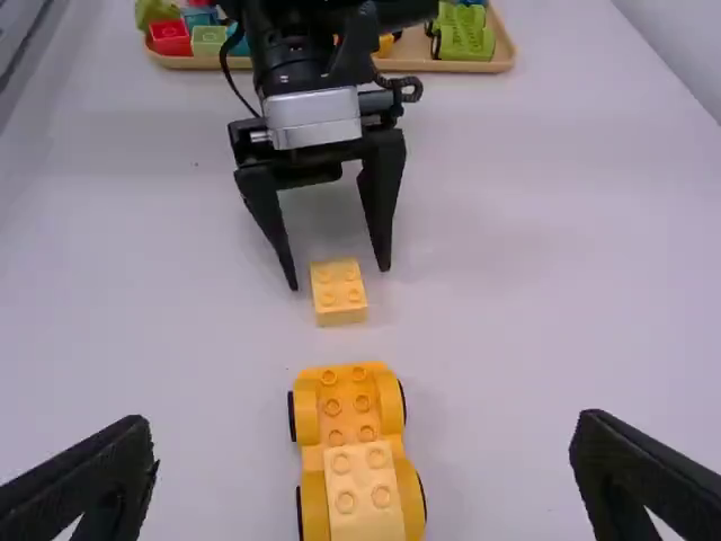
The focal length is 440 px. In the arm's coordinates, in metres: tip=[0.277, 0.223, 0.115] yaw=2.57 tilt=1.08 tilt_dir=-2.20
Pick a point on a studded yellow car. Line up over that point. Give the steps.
Studded yellow car: at (358, 493)
Where the gripper would land: (338, 514)
Offset right in the picture ≈ 0.008 m
Offset up in the picture ≈ 0.009 m
Picture right, in the arm's axes = (cos(yaw), sin(yaw)) = (cos(2.57), sin(2.57)) = (-0.841, 0.541)
Picture up, in the arm's axes = (-sin(yaw), cos(yaw)) = (-0.541, -0.841)
Move = offset right · picture right + offset up · picture up = 0.008 · (-0.841, 0.541) + 0.009 · (-0.541, -0.841) = (-0.012, -0.003) m
Target = tip + move = (0.277, 0.223) + (-0.012, -0.003) = (0.265, 0.220) m
Length of the move = √((-0.012)² + (-0.003)²) = 0.012 m
Lined up before the move (within 0.02 m)? 0.012 < 0.02, so yes
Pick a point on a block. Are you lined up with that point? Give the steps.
Block: at (336, 282)
Where the gripper would land: (338, 514)
Offset right in the picture ≈ -0.005 m
Offset up in the picture ≈ 0.131 m
Picture right, in the arm's axes = (cos(yaw), sin(yaw)) = (cos(2.57), sin(2.57)) = (-0.841, 0.541)
Picture up, in the arm's axes = (-sin(yaw), cos(yaw)) = (-0.541, -0.841)
Move = offset right · picture right + offset up · picture up = -0.005 · (-0.841, 0.541) + 0.131 · (-0.541, -0.841) = (-0.067, -0.113) m
Target = tip + move = (0.277, 0.223) + (-0.067, -0.113) = (0.210, 0.110) m
Length of the move = √((-0.067)² + (-0.113)²) = 0.131 m
Lined up (within 0.02 m)? 0.131 ≥ 0.02, so no
